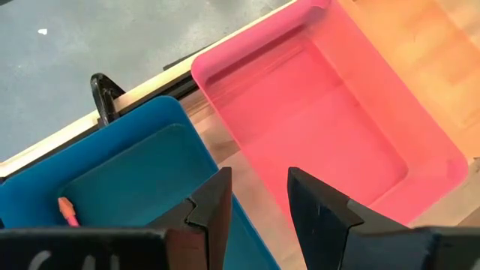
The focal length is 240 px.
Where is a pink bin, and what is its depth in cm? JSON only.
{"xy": [322, 113], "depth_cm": 31.4}
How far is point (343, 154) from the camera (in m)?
0.305
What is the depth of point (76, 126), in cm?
28.9
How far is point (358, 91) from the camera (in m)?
0.317
